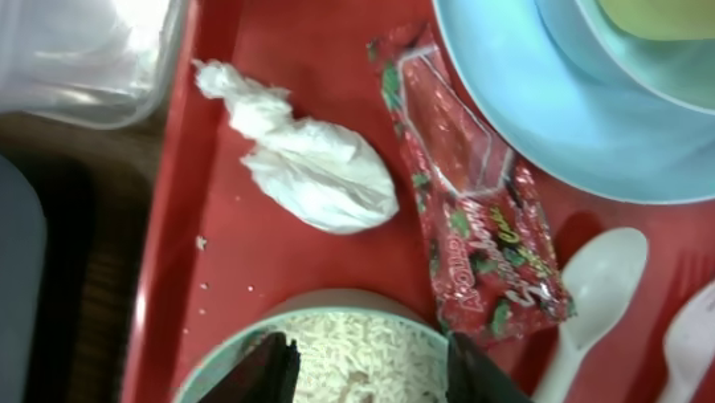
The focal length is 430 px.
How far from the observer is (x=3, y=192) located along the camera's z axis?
0.144 meters

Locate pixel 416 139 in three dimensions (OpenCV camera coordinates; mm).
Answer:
(22, -23, 163)

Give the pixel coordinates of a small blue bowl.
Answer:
(664, 70)

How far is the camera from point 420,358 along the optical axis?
18.0 cm

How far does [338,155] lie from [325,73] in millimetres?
38

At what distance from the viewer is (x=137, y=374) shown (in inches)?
6.87

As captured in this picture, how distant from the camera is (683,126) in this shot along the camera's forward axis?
6.71 inches

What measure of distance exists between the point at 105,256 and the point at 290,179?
9.3cm

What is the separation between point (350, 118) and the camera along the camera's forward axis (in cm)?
17.2

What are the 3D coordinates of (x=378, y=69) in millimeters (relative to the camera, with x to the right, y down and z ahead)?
(7, -47, 154)

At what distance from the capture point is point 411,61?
6.34 inches

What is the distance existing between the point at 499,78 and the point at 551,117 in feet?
0.089

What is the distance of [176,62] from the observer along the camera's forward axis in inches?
6.09

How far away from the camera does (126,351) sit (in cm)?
19.1

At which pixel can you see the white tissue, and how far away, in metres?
[305,162], 0.154 metres

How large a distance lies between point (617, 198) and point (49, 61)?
0.728 ft

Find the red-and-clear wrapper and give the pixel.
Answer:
[469, 233]
